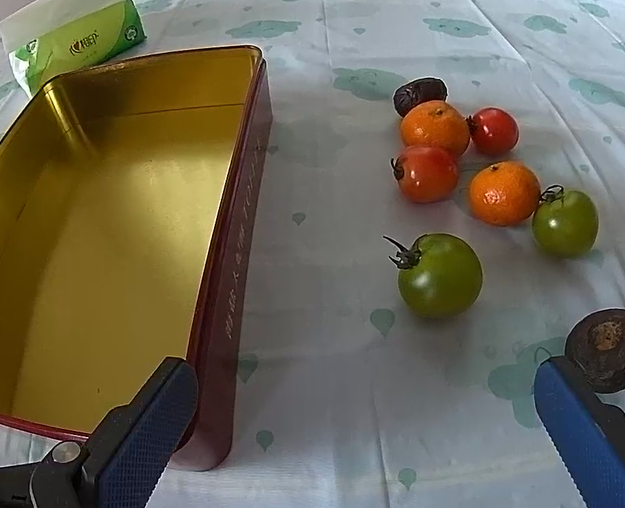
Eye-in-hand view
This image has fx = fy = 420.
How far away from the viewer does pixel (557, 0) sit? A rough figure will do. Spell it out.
four hundred twenty-three millimetres
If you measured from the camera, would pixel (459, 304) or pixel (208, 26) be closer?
pixel (459, 304)
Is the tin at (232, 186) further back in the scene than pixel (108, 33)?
no
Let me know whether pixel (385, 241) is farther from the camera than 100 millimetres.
yes
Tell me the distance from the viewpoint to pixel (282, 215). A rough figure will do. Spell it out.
two hundred twenty-nine millimetres
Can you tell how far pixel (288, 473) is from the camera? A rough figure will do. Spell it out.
one hundred fifty-three millimetres
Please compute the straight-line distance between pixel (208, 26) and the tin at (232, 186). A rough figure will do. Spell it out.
two hundred ninety-nine millimetres
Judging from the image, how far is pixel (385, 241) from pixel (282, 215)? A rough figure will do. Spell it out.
fifty-eight millimetres
